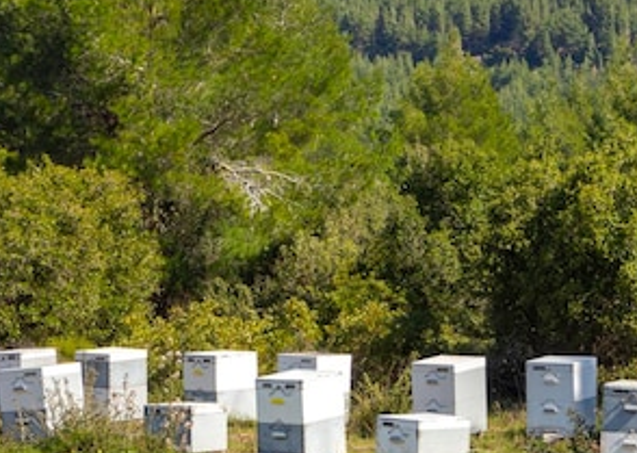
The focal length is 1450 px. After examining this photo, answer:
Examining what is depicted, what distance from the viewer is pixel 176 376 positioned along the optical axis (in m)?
26.2

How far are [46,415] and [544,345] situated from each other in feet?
34.0

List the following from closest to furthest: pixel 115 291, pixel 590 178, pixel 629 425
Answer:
pixel 629 425, pixel 590 178, pixel 115 291

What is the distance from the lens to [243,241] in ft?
115

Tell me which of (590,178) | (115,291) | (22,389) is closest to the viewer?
(22,389)

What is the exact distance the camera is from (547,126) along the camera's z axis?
6421 cm

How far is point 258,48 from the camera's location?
1415 inches

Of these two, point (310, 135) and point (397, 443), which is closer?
point (397, 443)

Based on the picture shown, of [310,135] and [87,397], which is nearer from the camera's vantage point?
[87,397]

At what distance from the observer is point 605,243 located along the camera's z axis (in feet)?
82.2

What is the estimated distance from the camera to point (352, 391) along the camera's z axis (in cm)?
2420

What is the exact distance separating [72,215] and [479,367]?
13.2 meters

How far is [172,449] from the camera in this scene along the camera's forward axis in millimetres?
18937

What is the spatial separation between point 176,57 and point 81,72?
245 cm

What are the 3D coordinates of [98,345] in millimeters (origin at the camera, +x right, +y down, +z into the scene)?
(-4665, 2534, 31129)

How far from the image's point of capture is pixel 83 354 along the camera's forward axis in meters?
22.2

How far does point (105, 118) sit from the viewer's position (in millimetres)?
35524

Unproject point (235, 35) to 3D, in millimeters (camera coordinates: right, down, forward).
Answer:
(-2049, -4701, 35819)

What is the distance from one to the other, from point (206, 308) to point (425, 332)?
16.1 feet

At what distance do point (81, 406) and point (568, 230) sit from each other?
962 centimetres

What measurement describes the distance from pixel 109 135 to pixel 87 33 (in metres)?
3.14

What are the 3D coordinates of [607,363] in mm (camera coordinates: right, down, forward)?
(5266, 2489, 26103)

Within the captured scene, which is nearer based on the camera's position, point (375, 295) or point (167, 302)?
point (375, 295)
